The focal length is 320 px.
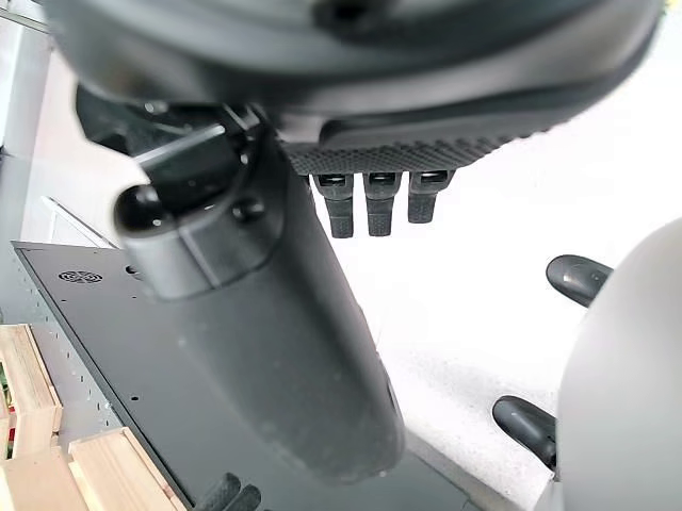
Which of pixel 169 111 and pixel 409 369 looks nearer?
pixel 169 111

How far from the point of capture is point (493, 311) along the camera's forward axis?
0.564 m

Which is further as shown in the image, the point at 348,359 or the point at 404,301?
the point at 404,301

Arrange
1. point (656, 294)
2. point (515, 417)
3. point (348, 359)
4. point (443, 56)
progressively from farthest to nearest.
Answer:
1. point (515, 417)
2. point (656, 294)
3. point (348, 359)
4. point (443, 56)

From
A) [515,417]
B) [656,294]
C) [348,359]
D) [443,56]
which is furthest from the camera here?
[515,417]

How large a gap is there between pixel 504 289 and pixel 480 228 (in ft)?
0.377

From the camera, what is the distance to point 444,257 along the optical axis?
61.4cm

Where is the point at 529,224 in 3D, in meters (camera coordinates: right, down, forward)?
(0.316, -0.069, 0.538)

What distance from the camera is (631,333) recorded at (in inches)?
4.23

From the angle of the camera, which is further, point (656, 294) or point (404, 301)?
point (404, 301)

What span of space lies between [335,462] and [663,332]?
4.20 inches

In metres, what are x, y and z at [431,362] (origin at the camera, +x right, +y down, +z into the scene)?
(0.177, 0.188, 0.622)

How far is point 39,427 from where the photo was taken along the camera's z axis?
0.579m

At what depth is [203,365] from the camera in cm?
6.3

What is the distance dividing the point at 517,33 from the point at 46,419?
0.842 metres

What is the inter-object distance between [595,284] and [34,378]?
40.23 inches

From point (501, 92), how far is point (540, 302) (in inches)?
22.51

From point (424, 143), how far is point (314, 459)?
7.8 centimetres

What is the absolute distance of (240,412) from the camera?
6.7 cm

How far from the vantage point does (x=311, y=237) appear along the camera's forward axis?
6.4 centimetres

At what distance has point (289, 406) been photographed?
2.69 inches

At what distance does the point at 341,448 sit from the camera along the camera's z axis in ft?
0.259

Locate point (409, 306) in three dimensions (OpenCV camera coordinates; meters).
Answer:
(0.142, 0.083, 0.651)
